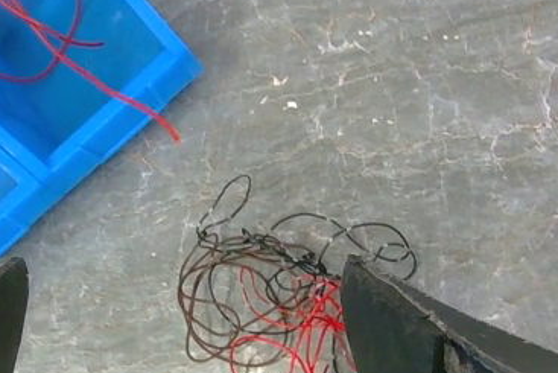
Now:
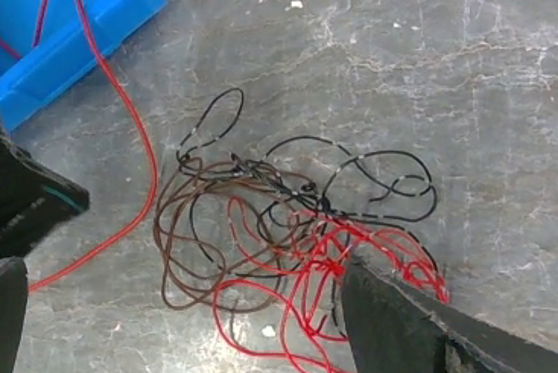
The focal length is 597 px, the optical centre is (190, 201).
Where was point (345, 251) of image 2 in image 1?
[341, 309]
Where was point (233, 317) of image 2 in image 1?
[248, 371]
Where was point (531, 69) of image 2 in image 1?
[486, 153]
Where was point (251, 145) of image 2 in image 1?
[258, 222]
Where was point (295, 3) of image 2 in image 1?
[291, 104]
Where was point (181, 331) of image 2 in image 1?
out of view
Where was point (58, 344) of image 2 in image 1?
out of view
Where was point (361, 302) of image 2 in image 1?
on the gripper
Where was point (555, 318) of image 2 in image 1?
hidden
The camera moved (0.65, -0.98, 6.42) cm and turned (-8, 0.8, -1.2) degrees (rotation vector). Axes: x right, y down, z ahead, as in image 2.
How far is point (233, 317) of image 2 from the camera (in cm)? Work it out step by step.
Match in image 1: (248, 371)
Lens distortion: small
Without the rotation = (248, 371) rotated by (8, -0.8, 1.2) degrees = (235, 285)
Parallax in y = 285 - 317 = -32 px
Pixels from centre = 285 - 201 = 84 px
Depth = (focal length × move down - pixels from centre × move ahead) / parallax = (597 × (-0.98) - 84 × 6.42) / (-32) = (-585.06 - 539.28) / (-32) = -1124.34 / (-32) = 35.1 cm
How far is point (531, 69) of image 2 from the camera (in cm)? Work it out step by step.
Match in image 1: (486, 153)
Lens distortion: small
Without the rotation = (486, 153) rotated by (8, -0.8, 1.2) degrees = (483, 75)
Parallax in x = 483 - 531 = -48 px
Pixels from centre = 483 - 190 = 293 px
Depth = (focal length × move right - pixels from centre × move ahead) / parallax = (597 × 0.65 - 293 × 6.42) / (-48) = (388.05 - 1881.06) / (-48) = -1493.01 / (-48) = 31.1 cm
